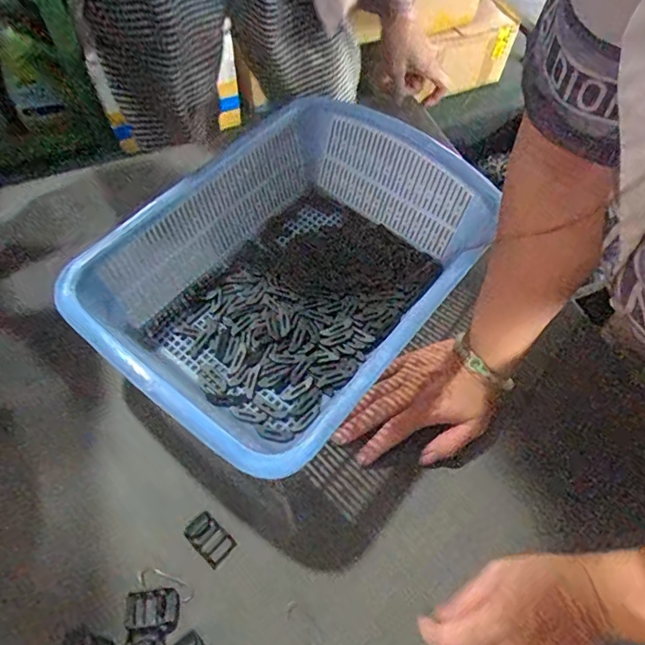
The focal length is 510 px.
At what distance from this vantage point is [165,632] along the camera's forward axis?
1.257ft

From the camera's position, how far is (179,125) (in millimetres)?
705

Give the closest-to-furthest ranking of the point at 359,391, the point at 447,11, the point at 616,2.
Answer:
the point at 616,2 < the point at 359,391 < the point at 447,11

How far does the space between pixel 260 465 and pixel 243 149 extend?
1.051 ft

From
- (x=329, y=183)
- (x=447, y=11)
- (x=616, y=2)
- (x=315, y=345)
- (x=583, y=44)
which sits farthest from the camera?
(x=447, y=11)

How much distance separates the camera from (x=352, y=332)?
51.2 centimetres

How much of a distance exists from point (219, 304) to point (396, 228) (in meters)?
0.215

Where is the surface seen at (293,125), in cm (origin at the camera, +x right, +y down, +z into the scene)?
(-3.1, -20.9, 54.6)

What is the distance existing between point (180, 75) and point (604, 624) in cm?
70.7

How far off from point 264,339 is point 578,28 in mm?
354

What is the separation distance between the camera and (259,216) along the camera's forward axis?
0.571m

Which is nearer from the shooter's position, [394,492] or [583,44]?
[583,44]

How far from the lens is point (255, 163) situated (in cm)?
53.7

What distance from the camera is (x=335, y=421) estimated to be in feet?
1.213

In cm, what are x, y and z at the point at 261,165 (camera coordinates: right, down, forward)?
(-6.5, -16.6, 54.4)

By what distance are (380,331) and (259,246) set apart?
16.9 centimetres

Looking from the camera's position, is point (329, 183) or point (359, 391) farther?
point (329, 183)

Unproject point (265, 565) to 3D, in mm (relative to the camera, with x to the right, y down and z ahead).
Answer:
(-46, 195, 412)

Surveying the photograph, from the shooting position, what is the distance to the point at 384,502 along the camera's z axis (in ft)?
1.446

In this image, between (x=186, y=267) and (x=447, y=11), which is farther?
(x=447, y=11)

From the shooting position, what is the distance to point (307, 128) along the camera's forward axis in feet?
1.826

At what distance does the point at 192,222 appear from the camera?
1.663 ft

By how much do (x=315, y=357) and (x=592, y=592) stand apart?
11.12 inches
